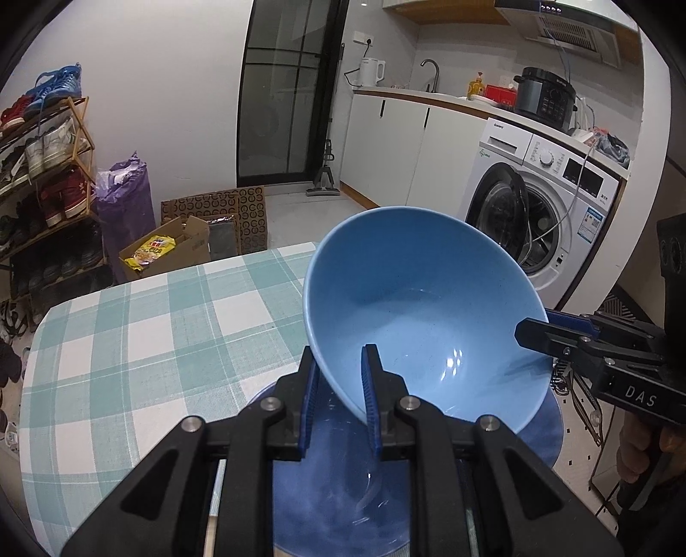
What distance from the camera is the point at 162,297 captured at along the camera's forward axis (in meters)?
0.362

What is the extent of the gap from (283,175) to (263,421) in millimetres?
2002

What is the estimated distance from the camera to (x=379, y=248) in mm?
191

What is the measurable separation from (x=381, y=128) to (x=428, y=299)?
1636mm

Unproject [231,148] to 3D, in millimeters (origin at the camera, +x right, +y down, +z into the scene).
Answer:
(-475, -591, 964)

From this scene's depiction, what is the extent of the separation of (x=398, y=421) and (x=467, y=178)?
4.213 feet

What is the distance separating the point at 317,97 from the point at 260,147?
0.553m

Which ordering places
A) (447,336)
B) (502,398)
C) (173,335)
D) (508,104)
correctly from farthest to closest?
1. (508,104)
2. (173,335)
3. (447,336)
4. (502,398)

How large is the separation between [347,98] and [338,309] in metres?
2.003

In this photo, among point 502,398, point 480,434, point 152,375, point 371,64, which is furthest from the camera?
point 371,64

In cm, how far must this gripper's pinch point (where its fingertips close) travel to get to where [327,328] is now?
2.6

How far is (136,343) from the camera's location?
287mm

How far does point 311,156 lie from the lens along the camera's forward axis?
183.0 centimetres

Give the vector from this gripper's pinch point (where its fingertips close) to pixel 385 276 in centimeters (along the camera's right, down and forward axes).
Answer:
(3.5, -4.1, 7.2)

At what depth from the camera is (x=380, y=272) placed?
19.9 cm

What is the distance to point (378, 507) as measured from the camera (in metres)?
0.189

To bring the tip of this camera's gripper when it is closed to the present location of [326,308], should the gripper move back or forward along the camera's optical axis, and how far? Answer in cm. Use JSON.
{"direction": "forward", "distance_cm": 2.3}

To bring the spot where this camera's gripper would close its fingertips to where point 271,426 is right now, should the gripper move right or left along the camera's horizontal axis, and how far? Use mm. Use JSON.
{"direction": "left", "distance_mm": 21}

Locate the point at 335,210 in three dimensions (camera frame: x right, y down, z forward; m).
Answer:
(-0.036, -0.522, 1.792)

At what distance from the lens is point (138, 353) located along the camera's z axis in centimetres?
27.6

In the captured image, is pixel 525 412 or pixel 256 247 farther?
pixel 256 247

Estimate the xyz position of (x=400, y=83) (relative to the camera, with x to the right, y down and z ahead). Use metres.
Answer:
(0.479, -1.618, 1.623)

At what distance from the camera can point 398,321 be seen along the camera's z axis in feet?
0.681

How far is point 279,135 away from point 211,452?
1.948 m

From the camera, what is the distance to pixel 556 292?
752 mm
